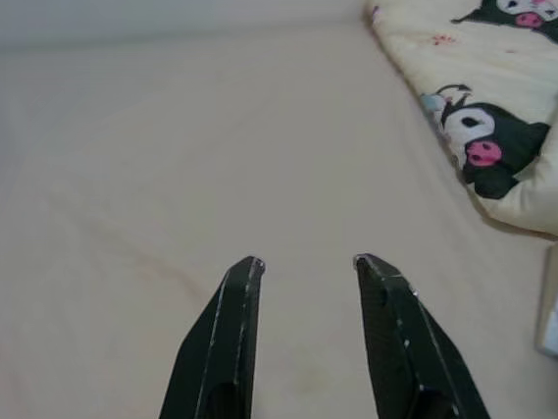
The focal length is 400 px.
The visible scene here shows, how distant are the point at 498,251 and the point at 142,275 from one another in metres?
0.425

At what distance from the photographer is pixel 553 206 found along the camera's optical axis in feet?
1.486

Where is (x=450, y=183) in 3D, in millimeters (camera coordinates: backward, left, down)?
(-557, -238, -35)

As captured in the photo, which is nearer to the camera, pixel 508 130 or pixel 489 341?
pixel 489 341

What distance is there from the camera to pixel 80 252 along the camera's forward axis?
19.77 inches

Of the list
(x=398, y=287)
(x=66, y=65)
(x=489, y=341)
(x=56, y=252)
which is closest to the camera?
(x=398, y=287)

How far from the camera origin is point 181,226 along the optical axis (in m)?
0.524

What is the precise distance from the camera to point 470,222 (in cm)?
51.1

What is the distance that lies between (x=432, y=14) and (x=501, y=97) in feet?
1.015

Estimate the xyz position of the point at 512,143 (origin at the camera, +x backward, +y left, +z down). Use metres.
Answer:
(-0.533, -0.312, -0.088)

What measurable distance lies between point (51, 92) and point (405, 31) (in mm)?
709

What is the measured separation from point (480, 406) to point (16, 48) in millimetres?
1097

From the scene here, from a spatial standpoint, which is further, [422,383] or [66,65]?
[66,65]

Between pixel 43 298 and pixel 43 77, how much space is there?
557 millimetres

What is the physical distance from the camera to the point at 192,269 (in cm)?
47.9

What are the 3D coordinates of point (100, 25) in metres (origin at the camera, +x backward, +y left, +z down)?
(-0.870, 0.390, -0.403)

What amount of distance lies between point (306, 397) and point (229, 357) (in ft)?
1.144

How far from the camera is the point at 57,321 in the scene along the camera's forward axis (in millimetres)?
443

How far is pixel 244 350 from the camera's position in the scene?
7.4cm

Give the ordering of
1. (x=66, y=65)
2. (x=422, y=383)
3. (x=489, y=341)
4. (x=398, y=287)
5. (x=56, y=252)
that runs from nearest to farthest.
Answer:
1. (x=422, y=383)
2. (x=398, y=287)
3. (x=489, y=341)
4. (x=56, y=252)
5. (x=66, y=65)

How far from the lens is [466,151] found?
55.3 centimetres

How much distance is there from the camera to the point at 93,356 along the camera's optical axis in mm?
416

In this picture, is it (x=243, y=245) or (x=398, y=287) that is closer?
(x=398, y=287)
